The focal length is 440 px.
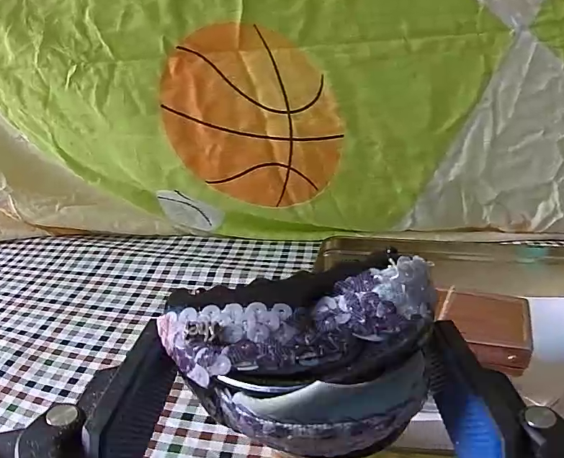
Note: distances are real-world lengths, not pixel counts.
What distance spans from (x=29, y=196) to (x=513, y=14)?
0.503m

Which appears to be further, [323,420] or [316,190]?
[316,190]

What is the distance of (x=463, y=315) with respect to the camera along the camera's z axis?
184 mm

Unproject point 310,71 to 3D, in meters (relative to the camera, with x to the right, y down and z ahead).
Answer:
(0.022, -0.127, 0.342)

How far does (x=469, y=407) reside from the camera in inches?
3.08

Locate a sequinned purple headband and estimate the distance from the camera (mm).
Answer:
(293, 333), 96 mm

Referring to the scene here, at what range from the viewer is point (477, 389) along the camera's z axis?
78 mm

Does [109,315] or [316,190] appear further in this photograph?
[316,190]

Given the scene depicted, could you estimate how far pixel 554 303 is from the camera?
0.300 metres

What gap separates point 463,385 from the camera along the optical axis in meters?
0.082

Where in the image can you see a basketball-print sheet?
(250, 3)

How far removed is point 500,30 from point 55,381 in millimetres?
438

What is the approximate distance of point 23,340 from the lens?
28.1 centimetres

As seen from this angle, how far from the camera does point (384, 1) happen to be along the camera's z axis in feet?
1.043

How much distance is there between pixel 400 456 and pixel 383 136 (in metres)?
0.275

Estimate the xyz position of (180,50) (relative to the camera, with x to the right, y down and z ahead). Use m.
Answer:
(-0.084, -0.145, 0.335)

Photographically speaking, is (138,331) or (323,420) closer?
(323,420)

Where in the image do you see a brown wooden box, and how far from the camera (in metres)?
[492, 327], 0.175 metres

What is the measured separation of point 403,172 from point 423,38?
118 mm

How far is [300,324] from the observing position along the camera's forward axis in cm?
9.8
